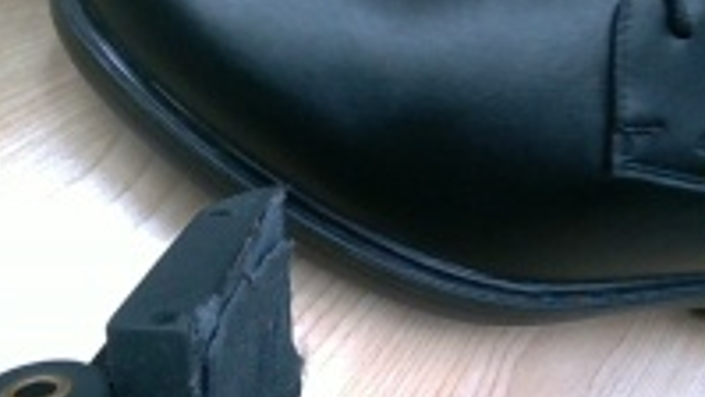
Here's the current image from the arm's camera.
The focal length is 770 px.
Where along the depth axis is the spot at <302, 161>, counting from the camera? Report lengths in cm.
18.1
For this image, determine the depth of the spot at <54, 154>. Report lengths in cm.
20.0
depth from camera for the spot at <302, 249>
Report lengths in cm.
20.8
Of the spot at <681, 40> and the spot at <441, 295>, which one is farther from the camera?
spot at <441, 295>
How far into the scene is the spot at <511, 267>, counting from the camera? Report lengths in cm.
18.8
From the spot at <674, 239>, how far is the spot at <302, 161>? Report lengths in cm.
9.1
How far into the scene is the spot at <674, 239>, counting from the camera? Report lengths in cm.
17.8
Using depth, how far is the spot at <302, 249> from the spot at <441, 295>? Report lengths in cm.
4.0
